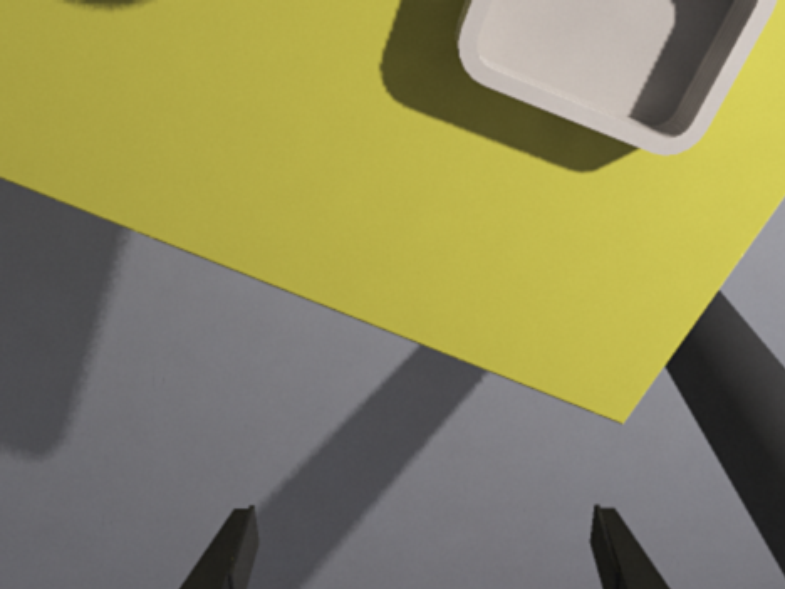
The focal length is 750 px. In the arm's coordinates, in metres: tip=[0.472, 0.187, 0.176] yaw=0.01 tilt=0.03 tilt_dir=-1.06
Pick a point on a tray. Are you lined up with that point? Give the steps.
Tray: at (614, 61)
Spot straight below the gripper: (416, 163)
Offset right in the image ≈ 0.086 m
Offset up in the image ≈ 0.046 m
Image right, in the arm's axes = (cos(yaw), sin(yaw)) = (cos(0.01), sin(0.01)) = (1.000, 0.010)
Image up, in the arm's axes = (-sin(yaw), cos(yaw)) = (-0.010, 1.000)
Move = offset right × image right + offset up × image up = 0.086 × (1.000, 0.010) + 0.046 × (-0.010, 1.000) = (0.086, 0.047) m
Goal = tip + move = (0.472, 0.187) + (0.086, 0.047) = (0.558, 0.234) m
Distance to move = √(0.086² + 0.047²) = 0.098 m
Lined up (within 0.02 m)? 0.098 ≥ 0.02, so no
